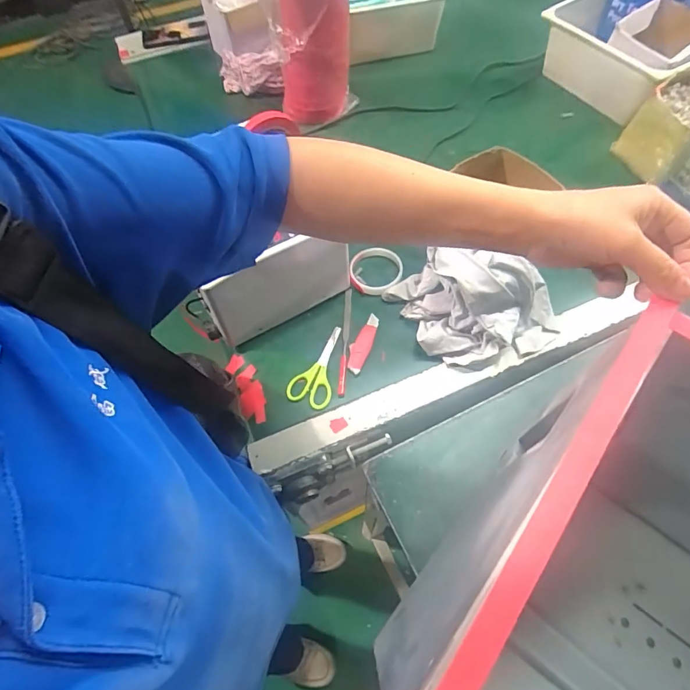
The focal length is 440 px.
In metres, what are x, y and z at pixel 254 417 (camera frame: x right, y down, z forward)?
(-0.124, 0.099, 0.600)

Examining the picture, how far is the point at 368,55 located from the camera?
969 mm

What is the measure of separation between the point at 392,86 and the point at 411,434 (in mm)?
834

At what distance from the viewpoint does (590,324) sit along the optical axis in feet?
2.056

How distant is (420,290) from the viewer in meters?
0.657

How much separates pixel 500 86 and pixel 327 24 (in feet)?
1.331

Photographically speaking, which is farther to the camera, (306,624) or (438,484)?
(306,624)

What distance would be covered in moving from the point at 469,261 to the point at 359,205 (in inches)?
11.50

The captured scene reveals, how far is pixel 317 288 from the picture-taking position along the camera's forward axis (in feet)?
2.214

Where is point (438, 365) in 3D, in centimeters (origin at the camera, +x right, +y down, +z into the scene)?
(13.1, 2.8, 61.2)

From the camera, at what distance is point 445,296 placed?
2.068 ft

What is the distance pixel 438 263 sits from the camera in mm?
588

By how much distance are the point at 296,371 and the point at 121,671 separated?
1.405 feet

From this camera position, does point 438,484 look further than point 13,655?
Yes

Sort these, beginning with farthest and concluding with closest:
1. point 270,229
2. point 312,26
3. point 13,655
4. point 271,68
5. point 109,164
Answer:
point 271,68, point 312,26, point 270,229, point 109,164, point 13,655

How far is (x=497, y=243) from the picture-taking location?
0.299 m

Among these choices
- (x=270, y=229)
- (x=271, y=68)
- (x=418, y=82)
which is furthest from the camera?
(x=418, y=82)

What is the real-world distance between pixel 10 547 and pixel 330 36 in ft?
2.872

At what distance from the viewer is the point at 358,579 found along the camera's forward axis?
114.2cm

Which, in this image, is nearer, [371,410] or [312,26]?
[371,410]

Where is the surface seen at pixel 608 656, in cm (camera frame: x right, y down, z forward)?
(27.3, 32.3, 45.4)

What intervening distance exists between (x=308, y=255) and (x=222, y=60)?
2.054ft

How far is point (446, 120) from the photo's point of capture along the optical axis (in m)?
0.920
